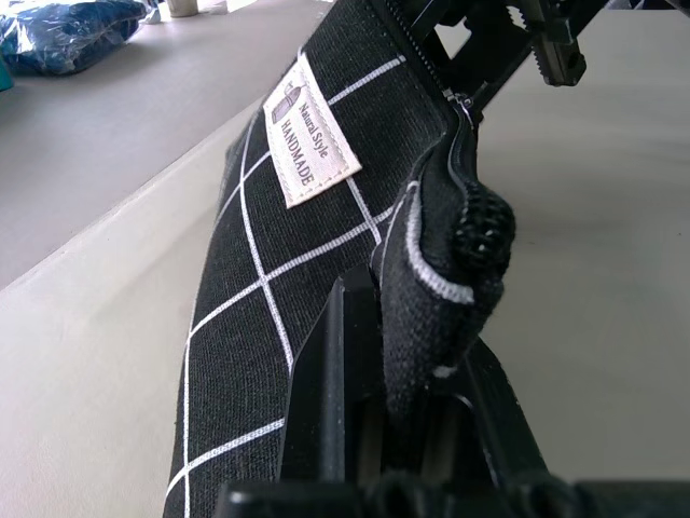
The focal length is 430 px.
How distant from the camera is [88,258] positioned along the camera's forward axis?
178 millimetres

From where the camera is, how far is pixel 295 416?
0.198ft

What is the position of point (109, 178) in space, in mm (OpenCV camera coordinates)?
(-129, -47, 229)

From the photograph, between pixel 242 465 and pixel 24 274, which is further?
pixel 24 274

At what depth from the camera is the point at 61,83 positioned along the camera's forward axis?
14.20 inches

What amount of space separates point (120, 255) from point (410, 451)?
16.0cm

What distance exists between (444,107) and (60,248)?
0.172 m

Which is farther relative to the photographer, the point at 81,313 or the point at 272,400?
the point at 81,313

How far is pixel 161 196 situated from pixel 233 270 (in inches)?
4.21

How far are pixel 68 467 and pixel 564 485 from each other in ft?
0.390

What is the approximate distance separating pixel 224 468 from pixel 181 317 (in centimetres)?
6.0

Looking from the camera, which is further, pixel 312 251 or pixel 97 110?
pixel 97 110

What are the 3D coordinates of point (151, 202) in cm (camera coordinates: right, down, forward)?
(-9.6, -3.0, 20.9)

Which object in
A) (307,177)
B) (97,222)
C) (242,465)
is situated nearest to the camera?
(242,465)

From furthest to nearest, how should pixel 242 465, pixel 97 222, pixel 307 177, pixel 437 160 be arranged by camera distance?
1. pixel 97 222
2. pixel 307 177
3. pixel 242 465
4. pixel 437 160

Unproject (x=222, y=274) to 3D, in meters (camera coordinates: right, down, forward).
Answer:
(-0.038, 0.003, 0.133)

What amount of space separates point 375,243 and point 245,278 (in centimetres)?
4.2

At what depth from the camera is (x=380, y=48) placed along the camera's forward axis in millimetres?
121

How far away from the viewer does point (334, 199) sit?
0.119m

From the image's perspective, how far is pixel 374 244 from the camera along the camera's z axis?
109 mm

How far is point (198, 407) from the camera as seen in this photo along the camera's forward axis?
11.5cm

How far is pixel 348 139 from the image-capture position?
4.80 inches

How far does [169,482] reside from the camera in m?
0.104
